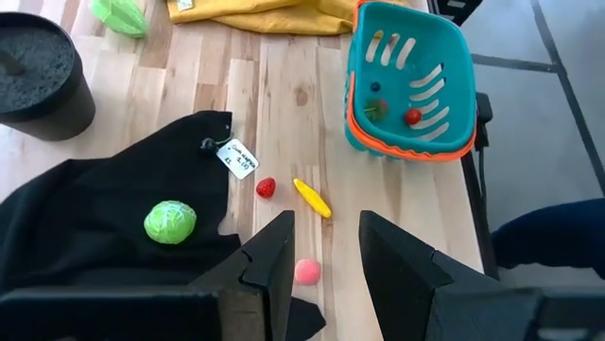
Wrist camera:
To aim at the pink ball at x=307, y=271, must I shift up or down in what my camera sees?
down
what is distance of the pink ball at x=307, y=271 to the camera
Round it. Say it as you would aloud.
thirty-six centimetres
